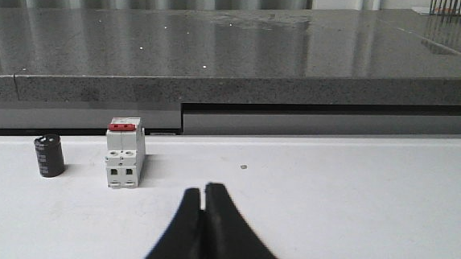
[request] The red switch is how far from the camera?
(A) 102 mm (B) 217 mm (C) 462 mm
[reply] C
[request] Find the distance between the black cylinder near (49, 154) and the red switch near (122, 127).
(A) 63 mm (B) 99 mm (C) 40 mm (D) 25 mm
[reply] B
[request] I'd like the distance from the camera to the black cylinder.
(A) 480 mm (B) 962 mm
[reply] A
